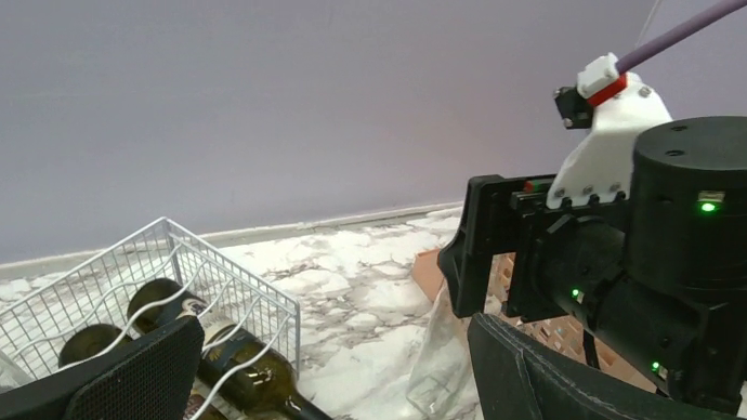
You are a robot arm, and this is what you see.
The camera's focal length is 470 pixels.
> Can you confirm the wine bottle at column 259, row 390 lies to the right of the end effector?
No.
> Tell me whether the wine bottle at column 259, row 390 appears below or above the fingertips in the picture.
Below.
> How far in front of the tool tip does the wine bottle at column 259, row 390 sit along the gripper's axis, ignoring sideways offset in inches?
5.2 inches.
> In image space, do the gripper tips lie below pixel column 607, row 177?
Yes.
